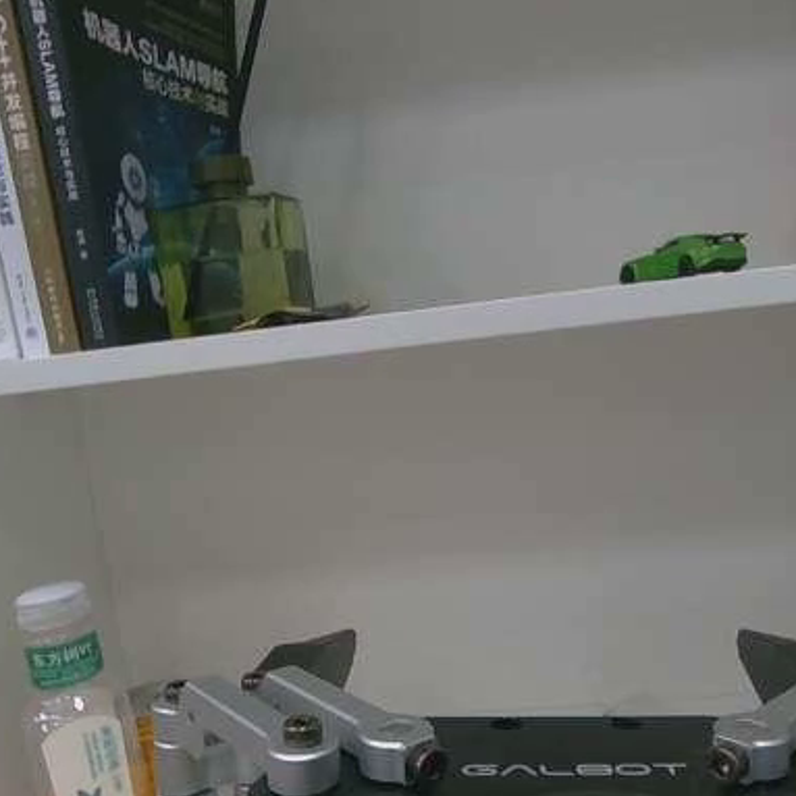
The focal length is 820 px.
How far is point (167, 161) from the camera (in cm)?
55.7
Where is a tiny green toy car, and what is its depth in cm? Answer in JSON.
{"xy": [686, 256], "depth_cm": 45.0}
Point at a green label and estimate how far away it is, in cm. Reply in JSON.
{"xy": [65, 661], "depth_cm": 49.7}
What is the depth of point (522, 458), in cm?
67.2
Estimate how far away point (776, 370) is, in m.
0.641
